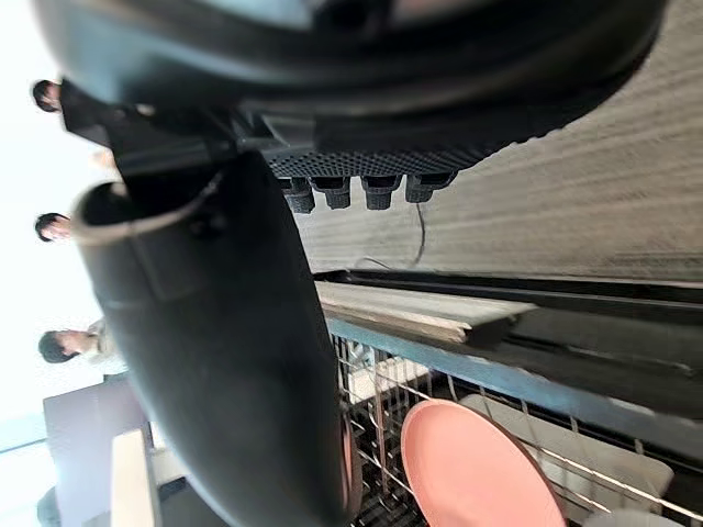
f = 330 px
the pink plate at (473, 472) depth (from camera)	36.0 centimetres
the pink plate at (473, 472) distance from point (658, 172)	56.1 centimetres
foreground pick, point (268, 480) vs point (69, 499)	point (268, 480)
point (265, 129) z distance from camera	5.1 centimetres
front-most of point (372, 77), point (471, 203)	point (372, 77)
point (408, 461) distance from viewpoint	42.3 centimetres
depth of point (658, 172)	54.0 centimetres
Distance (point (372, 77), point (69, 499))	122.3 centimetres
